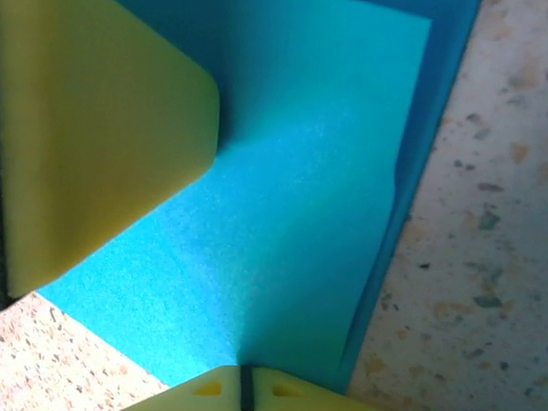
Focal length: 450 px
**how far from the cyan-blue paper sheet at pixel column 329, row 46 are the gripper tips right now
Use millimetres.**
Estimated at 68 mm.

